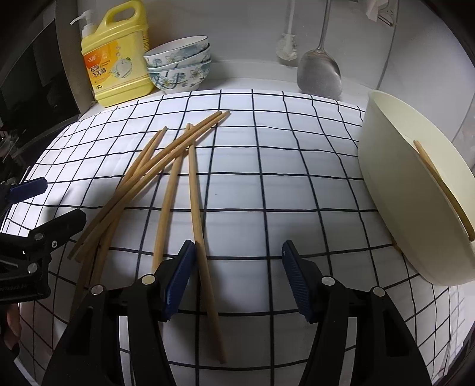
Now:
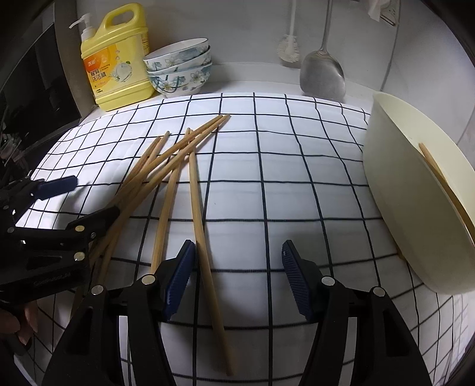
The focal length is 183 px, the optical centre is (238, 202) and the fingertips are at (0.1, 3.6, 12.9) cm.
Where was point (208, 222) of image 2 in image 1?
[208, 212]
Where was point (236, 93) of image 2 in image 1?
[235, 90]
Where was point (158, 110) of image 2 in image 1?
[158, 105]
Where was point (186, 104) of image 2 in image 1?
[186, 99]
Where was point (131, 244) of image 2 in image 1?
[133, 234]
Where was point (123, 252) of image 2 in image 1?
[124, 242]
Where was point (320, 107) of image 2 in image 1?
[317, 104]
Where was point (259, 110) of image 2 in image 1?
[257, 106]
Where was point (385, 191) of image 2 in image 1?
[380, 185]
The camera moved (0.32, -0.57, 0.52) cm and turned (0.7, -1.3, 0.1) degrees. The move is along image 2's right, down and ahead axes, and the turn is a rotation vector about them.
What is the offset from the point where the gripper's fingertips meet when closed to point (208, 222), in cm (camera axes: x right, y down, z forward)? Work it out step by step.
Match in image 1: (208, 212)
Lens distortion: small
Without the rotation = (208, 212) rotated by (-0.7, 1.3, -0.1) degrees = (212, 214)
Parallax in y = 214 - 222 = -8 px, too small to triangulate
Estimated depth ≈ 13.8 cm
Right of the camera = (x - centre x) · depth / focal length = (208 - 238) · 13.8 / 183 = -2.3 cm
Down from the camera = (y - centre y) · depth / focal length = (222 - 202) · 13.8 / 183 = 1.5 cm
Offset = (right, down, depth) - fingertips = (-2.3, 1.5, 13.8) - (0.1, 3.6, 12.9) = (-2.4, -2.1, 0.9) cm
Is that point where the fingertips would close? maybe
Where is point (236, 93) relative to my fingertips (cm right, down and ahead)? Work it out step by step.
Match in image 1: (235, 90)
Lens distortion: too large to triangulate
Estimated depth ≈ 24.0 cm
Right of the camera ≈ -0.3 cm
Down from the camera ≈ -16.3 cm
Offset = (right, down, depth) - fingertips = (-0.3, -16.3, 24.0) - (0.1, 3.6, 12.9) = (-0.4, -19.9, 11.1) cm
Is that point where the fingertips would close? no
